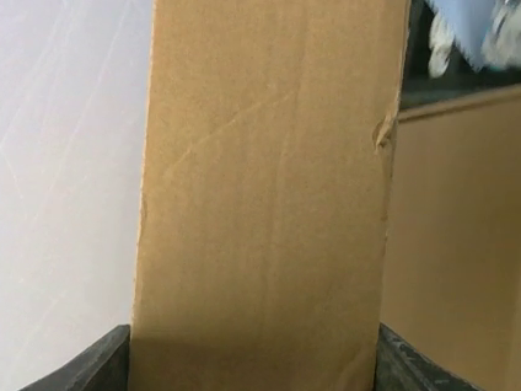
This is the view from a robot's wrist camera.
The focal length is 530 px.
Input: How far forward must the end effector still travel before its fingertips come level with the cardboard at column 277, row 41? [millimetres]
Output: 29 millimetres
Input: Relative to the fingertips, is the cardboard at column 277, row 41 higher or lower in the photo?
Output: Higher
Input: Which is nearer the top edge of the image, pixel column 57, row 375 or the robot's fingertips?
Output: The robot's fingertips
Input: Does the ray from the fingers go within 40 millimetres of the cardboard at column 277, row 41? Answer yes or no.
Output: No
